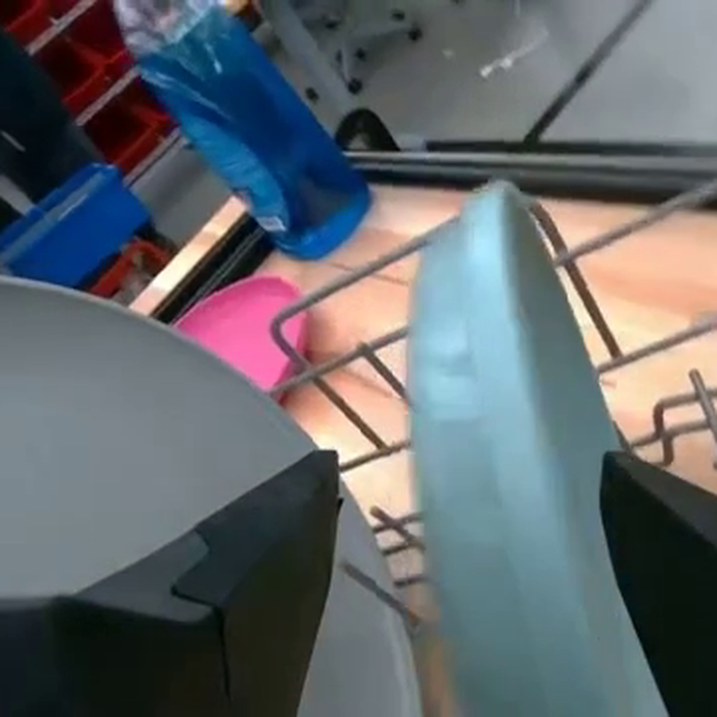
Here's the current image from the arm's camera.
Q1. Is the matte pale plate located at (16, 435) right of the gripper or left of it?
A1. Easy: left.

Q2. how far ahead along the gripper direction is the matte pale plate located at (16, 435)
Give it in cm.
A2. 9.1 centimeters in the pointing direction.

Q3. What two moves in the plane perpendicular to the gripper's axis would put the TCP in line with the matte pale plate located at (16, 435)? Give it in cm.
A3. It's 14.0 centimeters to the left and 4.1 centimeters down.

